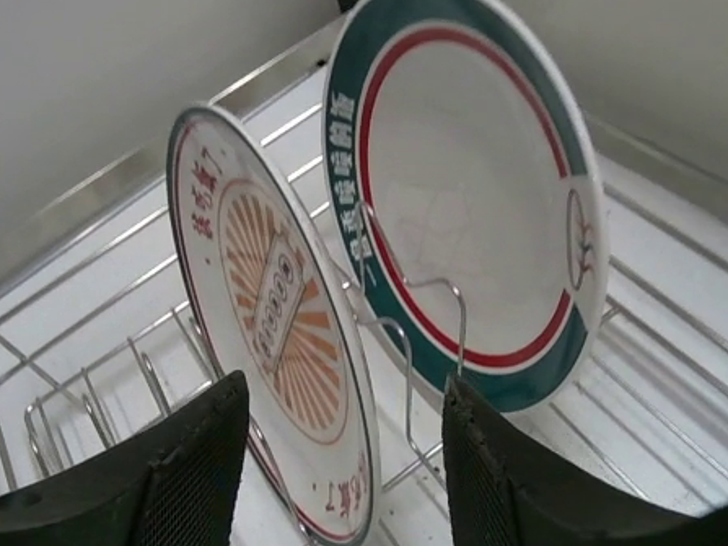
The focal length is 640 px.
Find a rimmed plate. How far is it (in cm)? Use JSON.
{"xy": [476, 178], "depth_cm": 24.7}
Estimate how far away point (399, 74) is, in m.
0.263
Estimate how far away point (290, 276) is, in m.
0.230
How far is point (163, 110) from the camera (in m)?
0.542
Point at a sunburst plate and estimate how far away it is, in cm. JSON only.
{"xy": [266, 317], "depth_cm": 26.9}
